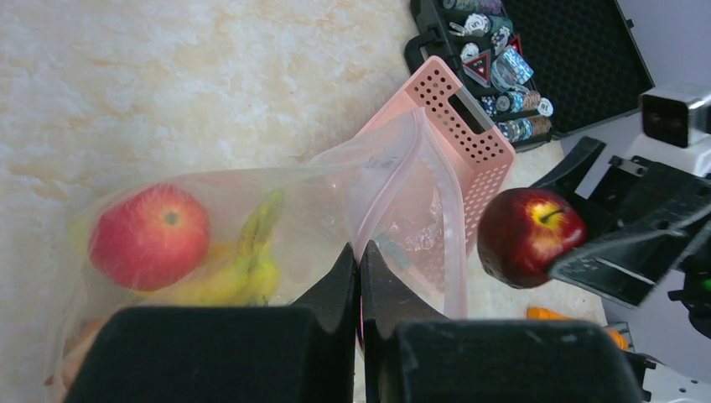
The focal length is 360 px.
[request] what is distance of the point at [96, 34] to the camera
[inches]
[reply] The depth is 15.0 in.
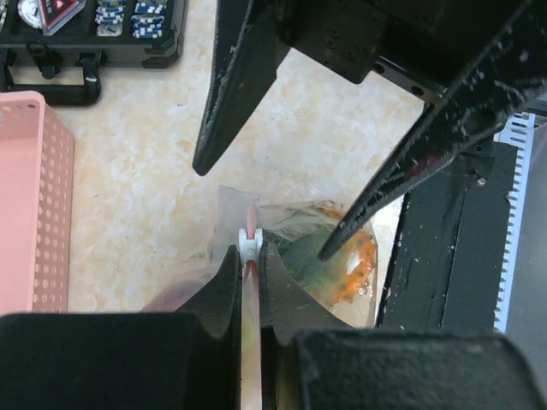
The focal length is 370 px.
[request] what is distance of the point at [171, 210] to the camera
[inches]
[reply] The depth is 17.4 in.
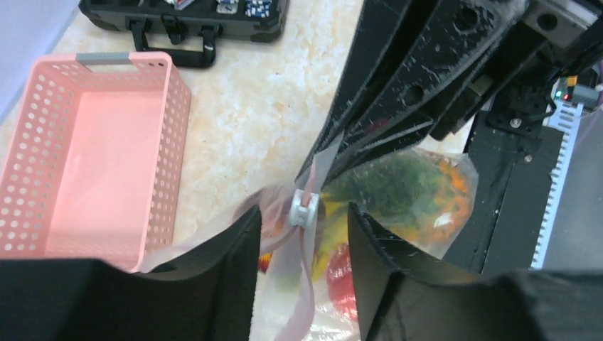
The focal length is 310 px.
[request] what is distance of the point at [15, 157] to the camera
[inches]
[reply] The depth is 16.0 in.
